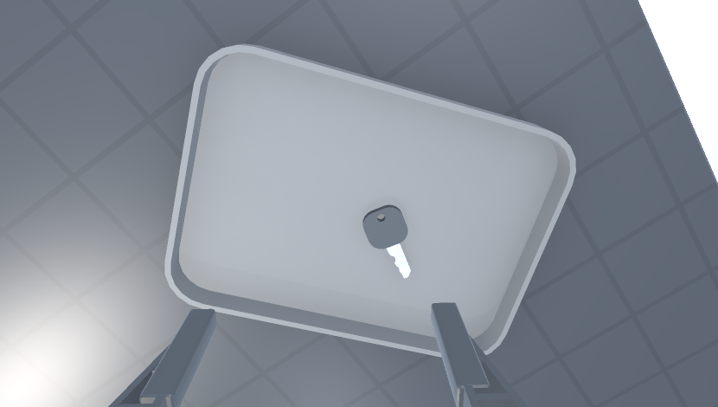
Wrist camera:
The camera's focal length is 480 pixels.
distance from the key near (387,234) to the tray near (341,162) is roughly 4.3 cm
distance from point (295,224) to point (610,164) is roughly 16.1 cm
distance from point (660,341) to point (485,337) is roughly 10.9 cm
